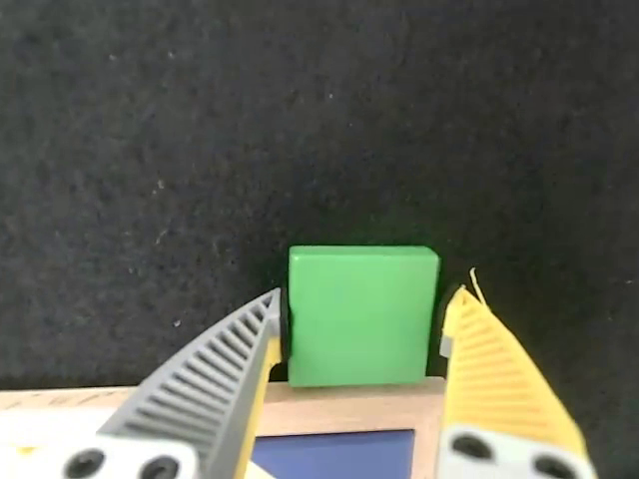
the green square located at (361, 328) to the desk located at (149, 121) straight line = 72 millimetres
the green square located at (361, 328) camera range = 119 millimetres
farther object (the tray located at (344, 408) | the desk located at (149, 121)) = the tray
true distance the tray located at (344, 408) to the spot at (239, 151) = 75 millimetres
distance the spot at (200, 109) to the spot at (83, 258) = 47 millimetres
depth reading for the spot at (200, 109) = 101 millimetres
